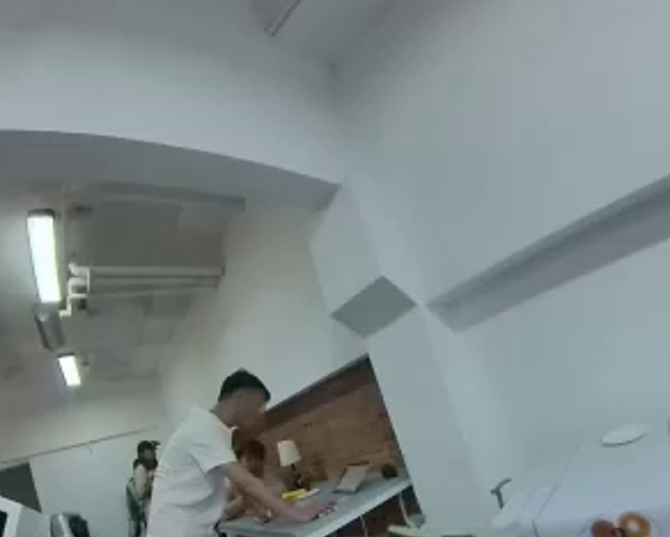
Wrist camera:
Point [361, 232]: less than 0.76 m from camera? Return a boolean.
False
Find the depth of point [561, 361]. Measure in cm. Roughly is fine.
Around 106 cm.
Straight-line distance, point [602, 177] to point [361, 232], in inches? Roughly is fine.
38 in or so.
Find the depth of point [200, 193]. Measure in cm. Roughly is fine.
290 cm.
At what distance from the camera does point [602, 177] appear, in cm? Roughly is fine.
Somewhere near 91 cm.
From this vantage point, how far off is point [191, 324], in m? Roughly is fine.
That's 4.03 m.
